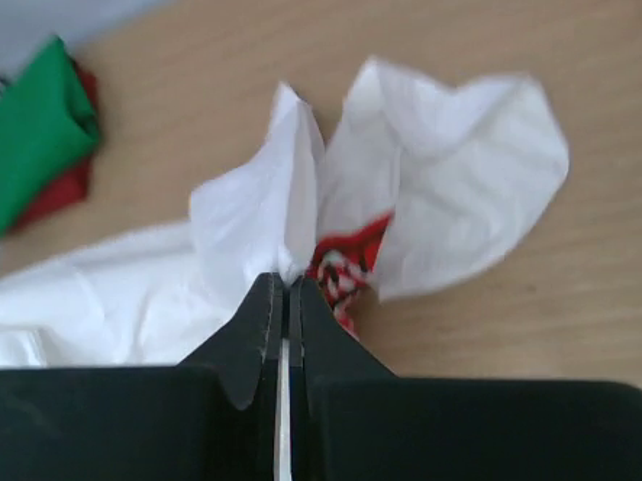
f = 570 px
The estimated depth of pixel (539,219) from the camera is 0.461 meters.
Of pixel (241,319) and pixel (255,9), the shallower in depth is pixel (241,319).
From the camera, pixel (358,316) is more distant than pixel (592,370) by 0.095 meters.
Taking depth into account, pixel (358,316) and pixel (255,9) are 0.386 meters apart.
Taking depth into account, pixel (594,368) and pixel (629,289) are 0.063 meters apart.
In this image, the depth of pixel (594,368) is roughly 0.422 meters.
